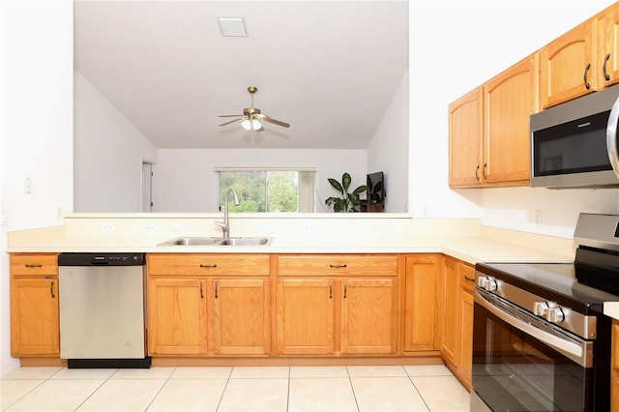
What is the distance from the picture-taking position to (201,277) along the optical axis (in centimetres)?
246

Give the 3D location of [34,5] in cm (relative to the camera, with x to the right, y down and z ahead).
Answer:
(-195, -142, 263)

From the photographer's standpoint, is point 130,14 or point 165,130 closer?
point 130,14

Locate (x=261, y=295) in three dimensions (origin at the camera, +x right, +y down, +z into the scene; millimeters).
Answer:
(-319, 596, 2471)

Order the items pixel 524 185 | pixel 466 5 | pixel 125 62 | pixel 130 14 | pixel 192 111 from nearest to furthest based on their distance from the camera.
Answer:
pixel 524 185 → pixel 466 5 → pixel 130 14 → pixel 125 62 → pixel 192 111

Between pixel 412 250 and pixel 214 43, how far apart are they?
3559mm

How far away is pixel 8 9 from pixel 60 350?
7.41 feet

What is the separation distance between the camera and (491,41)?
282 centimetres

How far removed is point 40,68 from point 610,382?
365 cm

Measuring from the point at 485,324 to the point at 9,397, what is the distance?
269cm

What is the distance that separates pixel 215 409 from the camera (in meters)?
2.06

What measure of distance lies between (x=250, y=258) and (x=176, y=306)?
585 mm

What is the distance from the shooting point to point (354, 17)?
13.5 ft

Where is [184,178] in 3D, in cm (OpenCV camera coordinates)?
(-265, -58, 785)

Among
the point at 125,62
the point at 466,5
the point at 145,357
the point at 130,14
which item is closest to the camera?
the point at 145,357

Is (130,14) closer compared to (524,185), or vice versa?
(524,185)

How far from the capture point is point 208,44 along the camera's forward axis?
4531mm

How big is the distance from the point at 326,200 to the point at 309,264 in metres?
5.12

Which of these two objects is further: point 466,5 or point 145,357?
point 466,5

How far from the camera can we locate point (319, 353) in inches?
98.0

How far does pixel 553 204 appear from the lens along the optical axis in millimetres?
2273

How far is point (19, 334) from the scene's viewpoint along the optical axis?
96.7 inches

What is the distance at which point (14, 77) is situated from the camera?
2.46m
